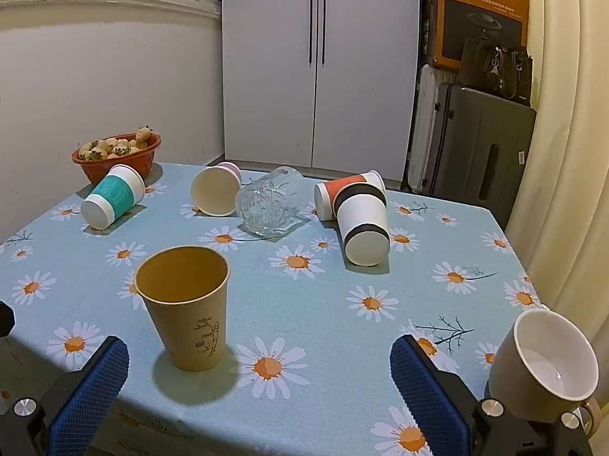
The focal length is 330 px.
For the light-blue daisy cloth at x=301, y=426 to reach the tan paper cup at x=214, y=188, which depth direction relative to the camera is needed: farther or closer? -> farther
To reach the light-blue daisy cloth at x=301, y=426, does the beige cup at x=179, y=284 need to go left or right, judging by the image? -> right
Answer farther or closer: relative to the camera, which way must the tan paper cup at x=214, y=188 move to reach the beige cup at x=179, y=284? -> closer
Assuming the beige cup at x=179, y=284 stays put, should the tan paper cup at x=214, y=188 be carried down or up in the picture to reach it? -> down
